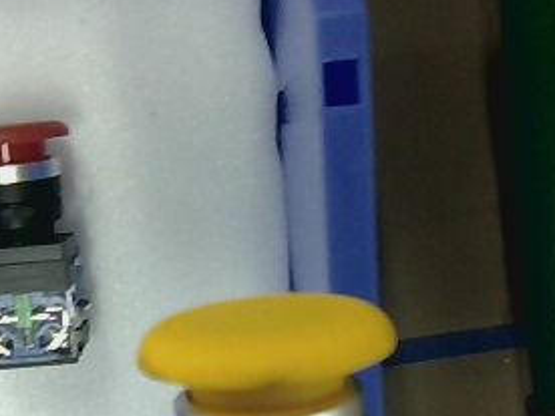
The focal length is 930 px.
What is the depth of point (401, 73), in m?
0.349
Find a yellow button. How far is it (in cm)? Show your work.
Location: (280, 354)
Opposite edges: (139, 362), (392, 350)
Apparent size = √((392 - 139)² + (362 - 350)²) = 253 px
Real size ≈ 4.0 cm
Distance from the camera = focal length × real size / apparent size = 930 × 4.0 / 253 = 14.7 cm
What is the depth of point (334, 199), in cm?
22.0
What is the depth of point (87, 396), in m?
0.338
